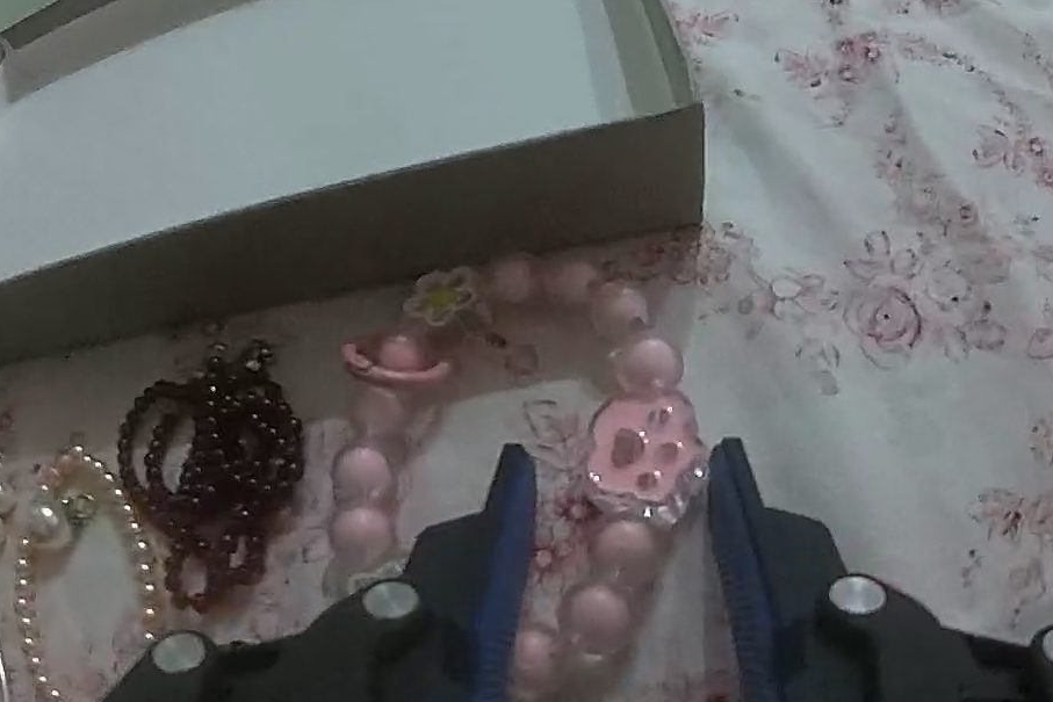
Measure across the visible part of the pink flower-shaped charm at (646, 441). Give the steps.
Physical size ≈ 2.4 cm
Opposite edges: (646, 396), (646, 519)
Size in the image = 519 − 396 = 123 px
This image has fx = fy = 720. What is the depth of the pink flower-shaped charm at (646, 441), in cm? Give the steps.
Depth = focal length × physical size / size in the image = 720 × 2.4 / 123 = 14.0 cm
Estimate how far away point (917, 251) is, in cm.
15.7
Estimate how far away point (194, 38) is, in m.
0.259
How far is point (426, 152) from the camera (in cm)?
19.0
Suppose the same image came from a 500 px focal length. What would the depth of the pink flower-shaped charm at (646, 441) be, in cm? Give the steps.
Depth = focal length × physical size / size in the image = 500 × 2.4 / 123 = 9.8 cm
